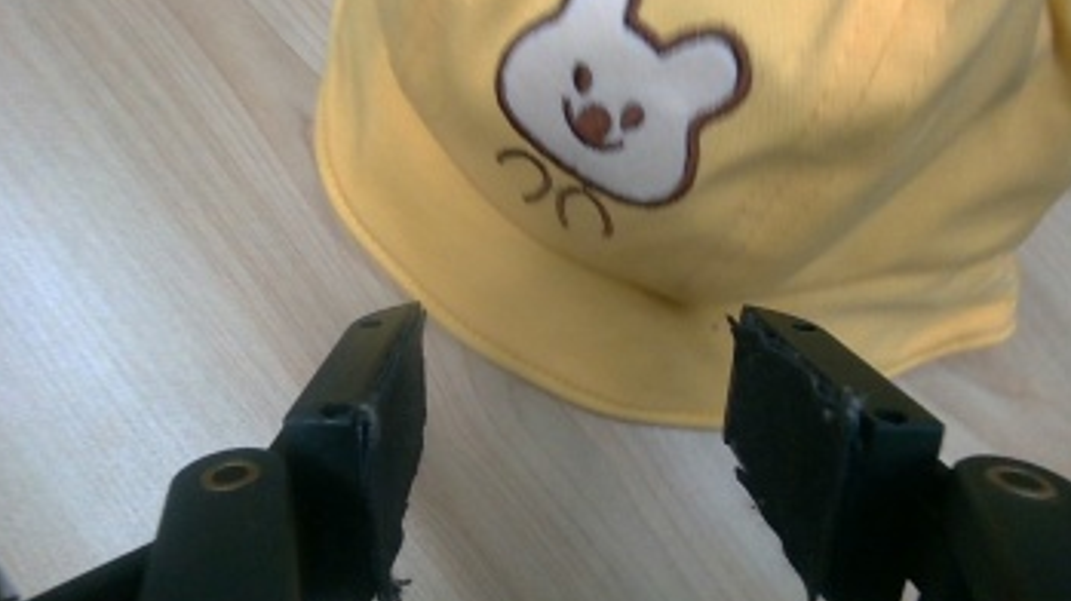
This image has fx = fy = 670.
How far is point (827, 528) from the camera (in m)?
0.08
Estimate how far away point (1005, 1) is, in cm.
10.1
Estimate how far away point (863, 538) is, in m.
0.07
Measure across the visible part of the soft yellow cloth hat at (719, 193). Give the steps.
Physical span ≈ 17.0 cm
Opposite edges: (332, 193), (1057, 193)
Apparent span = 1057 − 332 = 725 px
